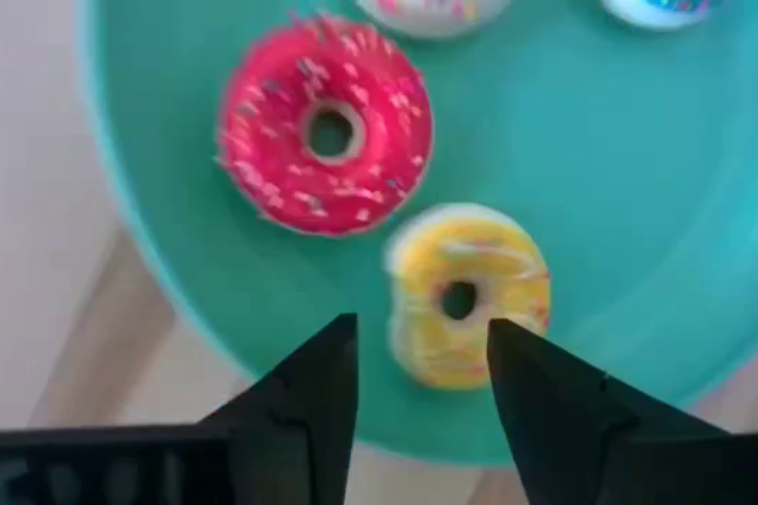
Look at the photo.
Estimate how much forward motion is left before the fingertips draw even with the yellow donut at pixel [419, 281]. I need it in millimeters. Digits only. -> 17
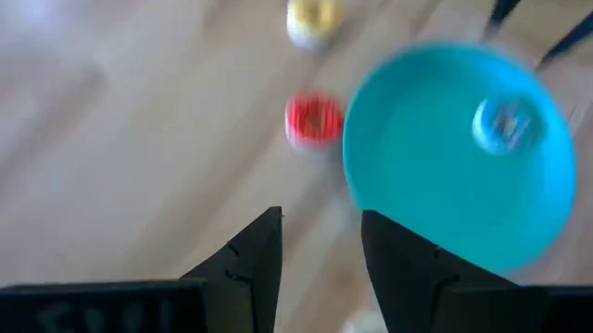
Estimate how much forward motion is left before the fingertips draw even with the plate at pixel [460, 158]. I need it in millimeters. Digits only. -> 185
